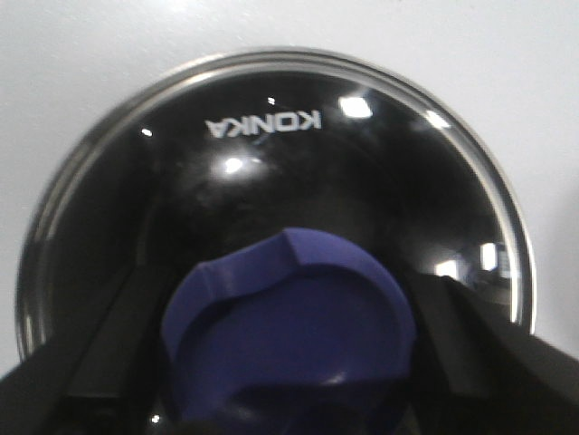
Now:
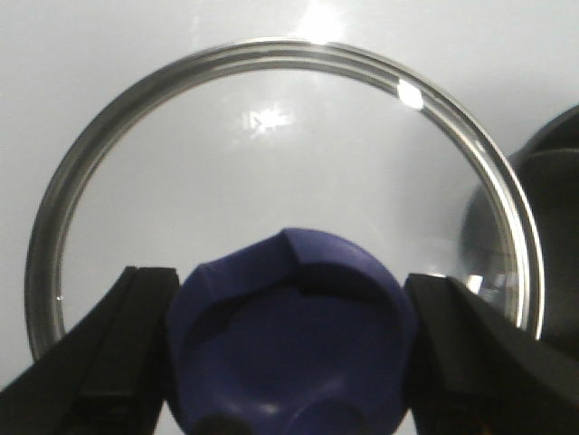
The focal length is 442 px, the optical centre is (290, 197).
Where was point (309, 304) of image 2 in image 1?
moved
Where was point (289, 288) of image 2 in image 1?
moved
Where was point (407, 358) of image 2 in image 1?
on the gripper
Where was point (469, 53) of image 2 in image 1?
[113, 14]
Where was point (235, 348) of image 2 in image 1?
moved
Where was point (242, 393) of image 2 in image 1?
moved
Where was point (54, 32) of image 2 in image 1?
out of view
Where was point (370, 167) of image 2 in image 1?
[25, 209]
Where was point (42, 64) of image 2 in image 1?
out of view
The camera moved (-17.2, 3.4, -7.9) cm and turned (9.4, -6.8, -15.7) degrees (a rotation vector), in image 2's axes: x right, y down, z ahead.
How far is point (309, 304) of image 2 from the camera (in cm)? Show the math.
Match in image 1: it moved, so can't triangulate
Depth by eye ≈ 9.2 cm
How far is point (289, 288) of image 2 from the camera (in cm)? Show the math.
Match in image 1: it moved, so can't triangulate
Depth by eye ≈ 9.1 cm
